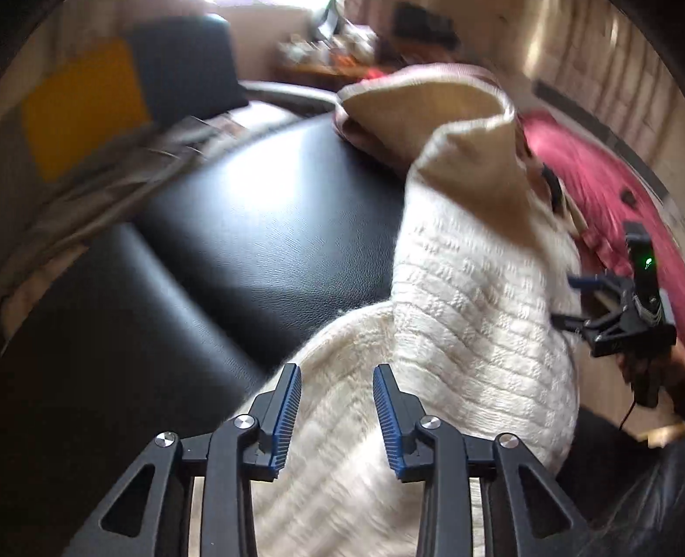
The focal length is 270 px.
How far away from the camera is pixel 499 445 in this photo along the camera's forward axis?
0.059 meters

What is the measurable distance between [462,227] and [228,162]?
33.4 centimetres

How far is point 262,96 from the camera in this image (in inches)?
29.51

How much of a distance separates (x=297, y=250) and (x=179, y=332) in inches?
5.37

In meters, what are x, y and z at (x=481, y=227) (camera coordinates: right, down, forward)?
(0.151, -0.058, 0.261)

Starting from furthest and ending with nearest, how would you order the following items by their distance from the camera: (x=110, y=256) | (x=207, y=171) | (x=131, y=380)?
(x=207, y=171) → (x=110, y=256) → (x=131, y=380)

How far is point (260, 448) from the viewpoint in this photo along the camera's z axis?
0.065 metres

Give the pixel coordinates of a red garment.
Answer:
[604,170]

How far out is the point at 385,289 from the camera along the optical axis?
24.2cm

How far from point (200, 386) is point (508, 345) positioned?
251 millimetres

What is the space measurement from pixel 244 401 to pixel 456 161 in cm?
30.4

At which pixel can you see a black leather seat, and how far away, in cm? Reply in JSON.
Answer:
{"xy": [255, 235], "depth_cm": 26.6}

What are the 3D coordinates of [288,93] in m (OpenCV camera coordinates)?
(-0.168, -0.594, 0.696)

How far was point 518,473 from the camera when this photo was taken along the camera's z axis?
0.154 ft

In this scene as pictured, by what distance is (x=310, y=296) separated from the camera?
231mm

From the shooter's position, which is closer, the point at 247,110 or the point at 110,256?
the point at 110,256

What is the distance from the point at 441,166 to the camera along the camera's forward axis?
0.867 feet

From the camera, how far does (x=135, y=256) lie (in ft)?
0.786

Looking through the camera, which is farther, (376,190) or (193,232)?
(376,190)
